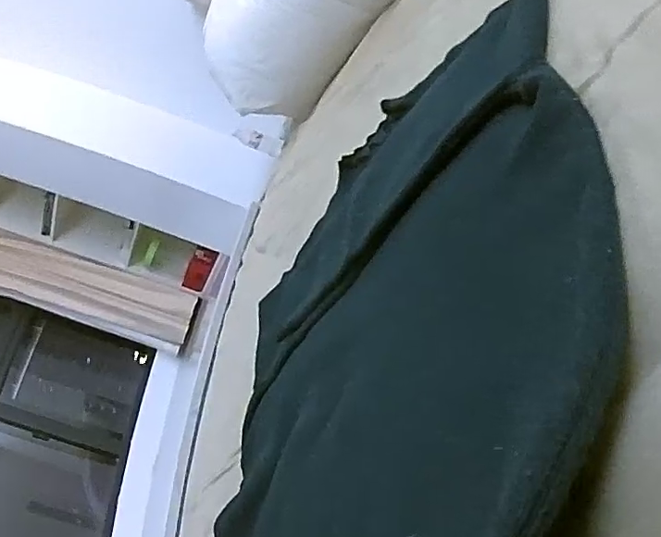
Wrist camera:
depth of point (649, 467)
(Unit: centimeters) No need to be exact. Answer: 13 centimeters.
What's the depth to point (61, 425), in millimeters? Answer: 2511 millimeters.
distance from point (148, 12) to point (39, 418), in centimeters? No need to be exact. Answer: 187 centimeters.
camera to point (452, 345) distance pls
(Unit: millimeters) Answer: 251 millimeters.
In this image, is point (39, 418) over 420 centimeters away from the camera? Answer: No.
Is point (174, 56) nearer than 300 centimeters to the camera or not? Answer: Yes.
